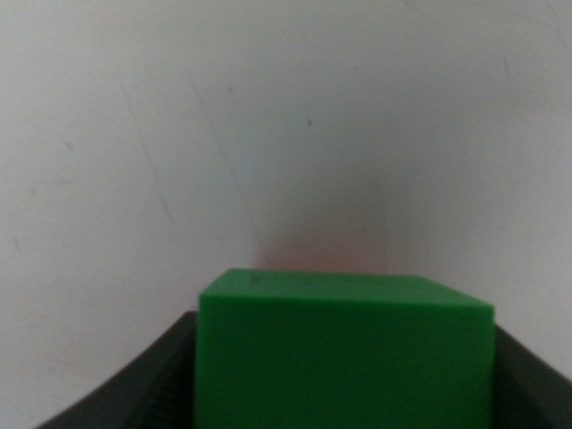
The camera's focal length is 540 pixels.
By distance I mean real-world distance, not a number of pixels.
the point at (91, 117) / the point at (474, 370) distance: 14 cm
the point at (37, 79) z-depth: 18 cm
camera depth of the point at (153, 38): 18 cm
